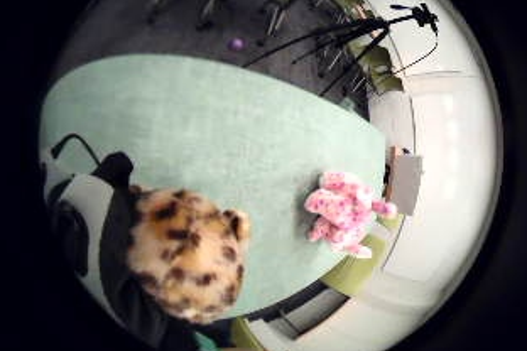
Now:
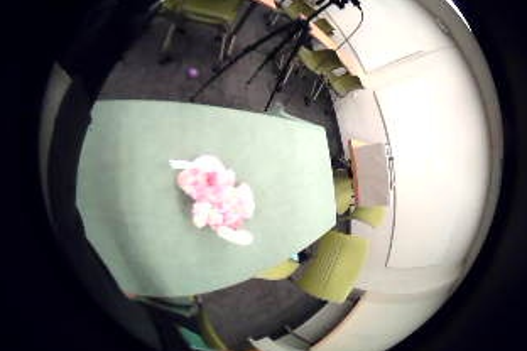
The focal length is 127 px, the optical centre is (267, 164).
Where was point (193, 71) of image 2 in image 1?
[238, 43]
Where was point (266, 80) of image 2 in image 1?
[310, 63]
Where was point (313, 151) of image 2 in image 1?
[379, 158]
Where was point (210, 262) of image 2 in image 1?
[302, 272]
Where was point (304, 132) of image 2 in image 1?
[377, 139]
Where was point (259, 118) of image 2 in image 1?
[360, 122]
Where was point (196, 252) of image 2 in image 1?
[296, 267]
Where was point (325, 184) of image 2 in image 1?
[378, 190]
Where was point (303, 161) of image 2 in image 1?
[374, 168]
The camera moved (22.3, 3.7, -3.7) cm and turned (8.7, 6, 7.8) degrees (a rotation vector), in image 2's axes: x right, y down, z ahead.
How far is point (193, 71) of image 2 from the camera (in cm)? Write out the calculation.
Match in image 1: (238, 43)
Lens distortion: too large to triangulate
Depth by eye ≈ 82.9 cm
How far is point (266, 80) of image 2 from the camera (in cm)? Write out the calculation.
Match in image 1: (310, 63)
Lens distortion: too large to triangulate
Depth by eye ≈ 139.2 cm
